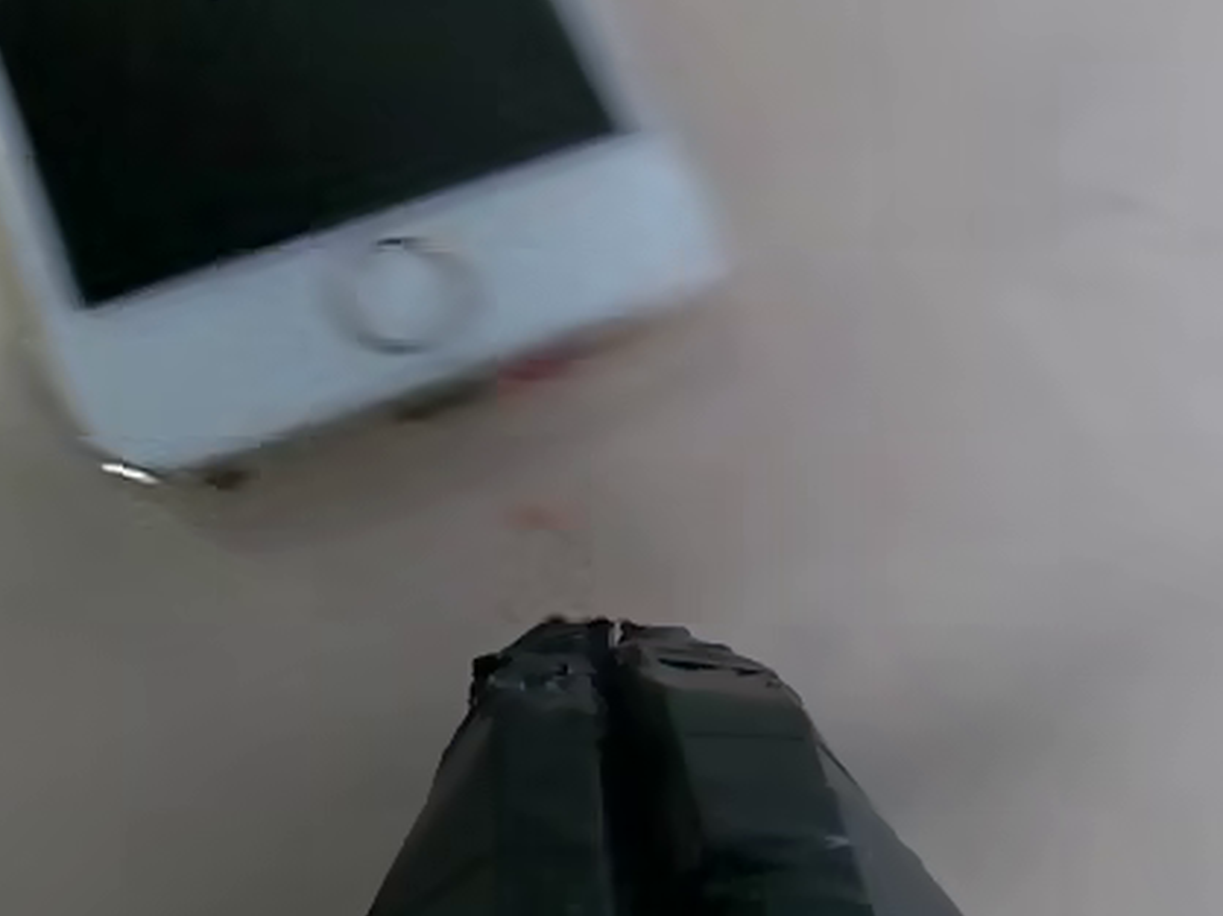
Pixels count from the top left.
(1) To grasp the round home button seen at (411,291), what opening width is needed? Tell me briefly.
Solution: The breadth of the round home button seen at (411,291) is about 1.2 cm.
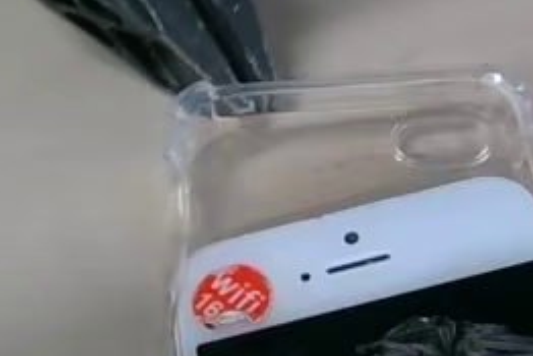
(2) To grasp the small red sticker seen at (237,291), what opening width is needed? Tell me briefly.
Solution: The breadth of the small red sticker seen at (237,291) is about 1.1 cm.
